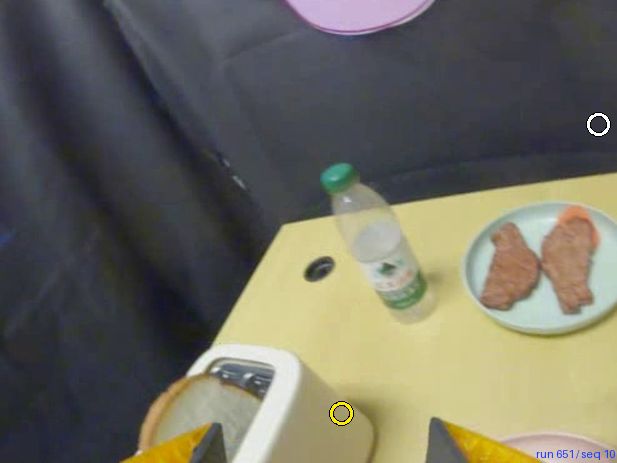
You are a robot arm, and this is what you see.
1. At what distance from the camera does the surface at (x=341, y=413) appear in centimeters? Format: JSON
{"answer_cm": 32.2}
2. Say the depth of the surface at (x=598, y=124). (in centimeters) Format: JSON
{"answer_cm": 57.8}
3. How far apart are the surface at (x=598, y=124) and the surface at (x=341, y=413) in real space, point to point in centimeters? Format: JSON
{"answer_cm": 68.3}
